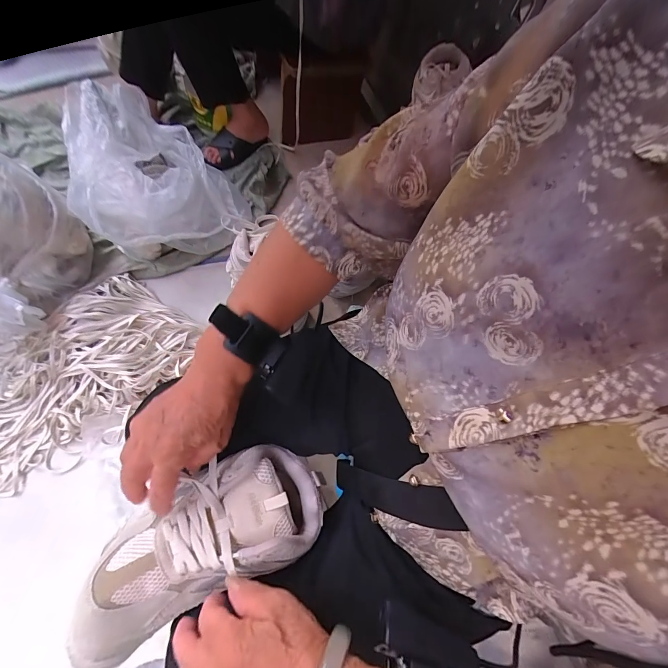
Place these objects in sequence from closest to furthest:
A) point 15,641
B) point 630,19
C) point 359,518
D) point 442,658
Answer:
point 630,19
point 442,658
point 359,518
point 15,641

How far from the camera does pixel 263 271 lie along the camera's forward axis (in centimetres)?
27.7

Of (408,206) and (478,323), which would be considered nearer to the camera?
(478,323)

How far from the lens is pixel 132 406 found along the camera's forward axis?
73.5 centimetres

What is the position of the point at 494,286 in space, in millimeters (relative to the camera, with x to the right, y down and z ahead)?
(88, -26, 182)

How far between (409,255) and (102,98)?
3.472 feet

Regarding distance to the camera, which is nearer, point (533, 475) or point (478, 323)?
point (533, 475)

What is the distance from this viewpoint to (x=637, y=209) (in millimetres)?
138

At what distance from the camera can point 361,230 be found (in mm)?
256

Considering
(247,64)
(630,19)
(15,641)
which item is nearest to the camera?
(630,19)

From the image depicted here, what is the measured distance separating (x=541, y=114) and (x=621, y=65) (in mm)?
31

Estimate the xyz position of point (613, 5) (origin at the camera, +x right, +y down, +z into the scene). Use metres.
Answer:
(0.115, -0.135, 0.135)

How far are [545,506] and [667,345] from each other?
3.63 inches

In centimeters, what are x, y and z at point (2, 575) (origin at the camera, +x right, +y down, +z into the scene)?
(-62.6, 45.7, 62.3)

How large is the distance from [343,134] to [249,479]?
68.92 inches

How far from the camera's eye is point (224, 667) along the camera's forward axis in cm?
21.8

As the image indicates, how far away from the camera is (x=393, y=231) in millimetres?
263

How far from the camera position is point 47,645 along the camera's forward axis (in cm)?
56.2

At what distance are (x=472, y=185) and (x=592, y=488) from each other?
0.164 meters

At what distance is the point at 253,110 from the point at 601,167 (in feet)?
3.875

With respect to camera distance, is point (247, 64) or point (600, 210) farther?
point (247, 64)

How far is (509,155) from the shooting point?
0.174 meters

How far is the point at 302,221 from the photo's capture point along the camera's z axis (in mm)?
263
